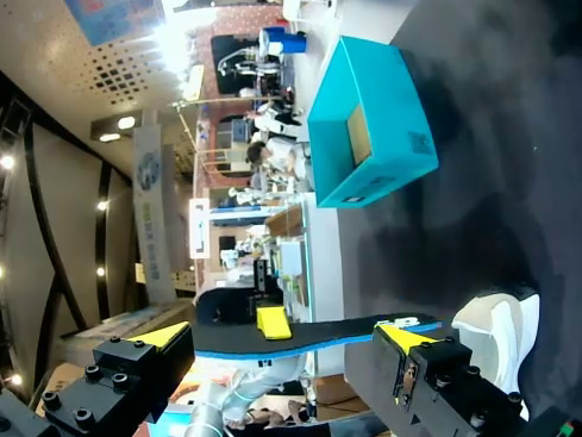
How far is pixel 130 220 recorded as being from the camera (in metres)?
6.301

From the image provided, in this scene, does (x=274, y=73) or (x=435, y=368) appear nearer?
(x=435, y=368)

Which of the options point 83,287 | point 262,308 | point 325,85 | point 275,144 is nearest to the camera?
point 262,308

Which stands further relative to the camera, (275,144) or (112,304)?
(112,304)

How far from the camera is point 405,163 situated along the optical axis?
1.266ft

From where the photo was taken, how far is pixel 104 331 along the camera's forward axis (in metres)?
4.049

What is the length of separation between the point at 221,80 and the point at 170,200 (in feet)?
11.705

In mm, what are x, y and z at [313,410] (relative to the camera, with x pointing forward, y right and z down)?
(1645, 206, 1595)

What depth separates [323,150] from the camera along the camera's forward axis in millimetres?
749

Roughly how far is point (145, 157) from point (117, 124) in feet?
4.480

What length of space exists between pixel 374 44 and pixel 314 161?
0.392 metres

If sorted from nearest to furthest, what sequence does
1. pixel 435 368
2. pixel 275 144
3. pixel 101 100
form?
pixel 435 368, pixel 275 144, pixel 101 100

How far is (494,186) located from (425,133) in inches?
6.66

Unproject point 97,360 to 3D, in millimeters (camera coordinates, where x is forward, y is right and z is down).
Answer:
(55, -65, 46)

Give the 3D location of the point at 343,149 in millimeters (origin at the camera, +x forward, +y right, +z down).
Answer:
(760, 165, -219)

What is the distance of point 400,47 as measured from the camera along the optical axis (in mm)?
426

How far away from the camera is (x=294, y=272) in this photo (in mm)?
1472

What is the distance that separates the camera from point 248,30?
15.068 feet

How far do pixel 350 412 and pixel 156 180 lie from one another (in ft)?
21.172

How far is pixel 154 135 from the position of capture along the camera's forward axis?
5.669 m

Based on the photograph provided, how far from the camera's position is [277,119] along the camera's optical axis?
3996mm

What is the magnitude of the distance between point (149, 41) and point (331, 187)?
18.888 ft

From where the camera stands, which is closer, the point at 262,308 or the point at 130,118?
the point at 262,308
